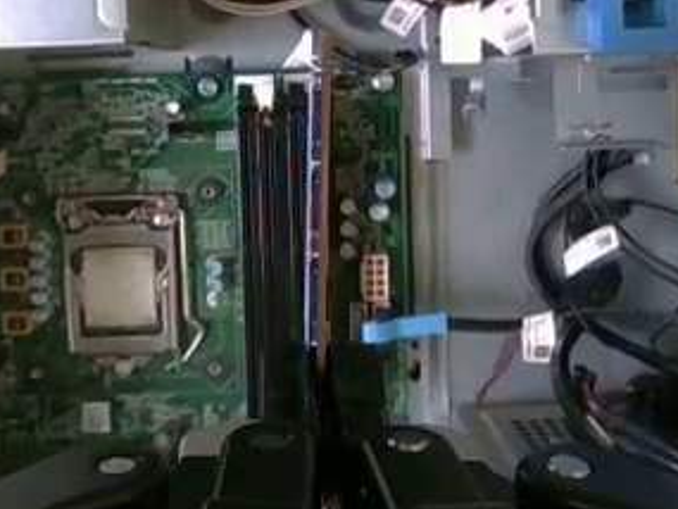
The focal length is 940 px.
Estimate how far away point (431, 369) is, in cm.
40.9
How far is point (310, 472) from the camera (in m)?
0.111
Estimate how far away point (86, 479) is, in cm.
10.5
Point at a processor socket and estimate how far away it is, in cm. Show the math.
Pixel: (127, 241)
Edges: (119, 196), (133, 355)
Size in the image = √((133 - 119)² + (355 - 196)²) = 160 px
Physical size ≈ 6.6 cm
Depth = focal length · physical size / size in the image = 940 · 6.6 / 160 = 38.8 cm
